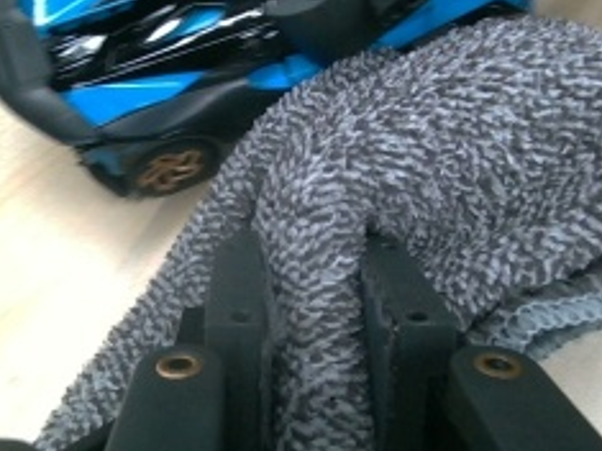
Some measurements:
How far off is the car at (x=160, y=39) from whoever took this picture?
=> 130 mm
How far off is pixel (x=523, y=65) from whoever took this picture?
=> 90 mm
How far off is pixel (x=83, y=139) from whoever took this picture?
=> 112 mm
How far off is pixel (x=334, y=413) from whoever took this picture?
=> 71 mm
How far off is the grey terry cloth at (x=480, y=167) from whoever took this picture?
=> 86 mm
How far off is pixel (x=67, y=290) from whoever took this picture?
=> 132 mm
